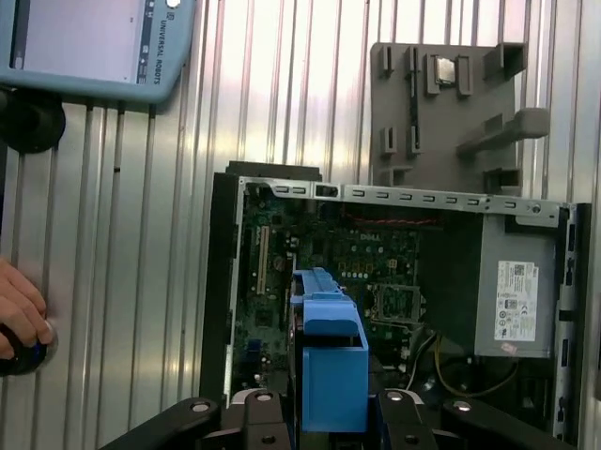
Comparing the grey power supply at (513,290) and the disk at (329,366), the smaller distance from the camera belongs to the disk.
